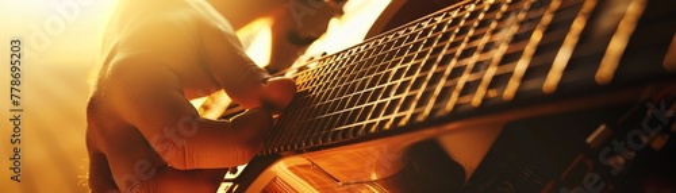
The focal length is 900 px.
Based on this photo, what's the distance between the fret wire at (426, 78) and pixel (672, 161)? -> It comes to 116 millimeters.
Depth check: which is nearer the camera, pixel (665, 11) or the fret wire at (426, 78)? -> Pixel (665, 11) is the nearer one.
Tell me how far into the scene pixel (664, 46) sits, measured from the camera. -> That's 323 millimeters.
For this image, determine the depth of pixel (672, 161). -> I'd estimate 381 millimeters.
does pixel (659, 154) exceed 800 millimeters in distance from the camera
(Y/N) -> N.
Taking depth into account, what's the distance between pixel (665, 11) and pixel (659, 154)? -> roughly 67 millimeters
